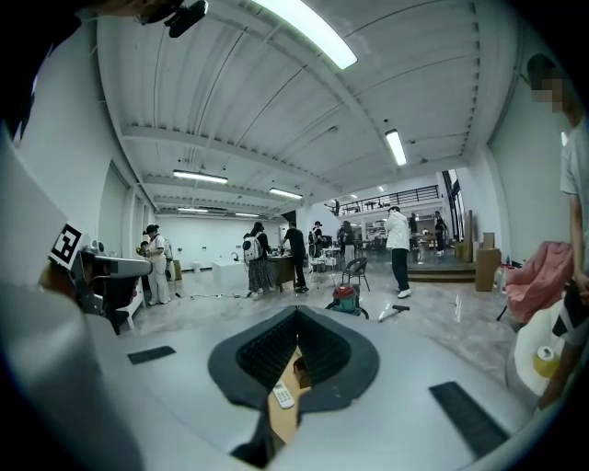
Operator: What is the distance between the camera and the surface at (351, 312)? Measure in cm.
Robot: 161.2 cm
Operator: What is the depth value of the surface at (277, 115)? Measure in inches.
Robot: 64.1 in
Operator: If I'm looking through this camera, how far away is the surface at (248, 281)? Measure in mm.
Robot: 3735 mm
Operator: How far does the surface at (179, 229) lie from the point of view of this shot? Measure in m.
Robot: 4.894 m
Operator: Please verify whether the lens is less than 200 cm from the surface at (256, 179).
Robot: no
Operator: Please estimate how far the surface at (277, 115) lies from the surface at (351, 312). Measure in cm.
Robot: 291.7 cm
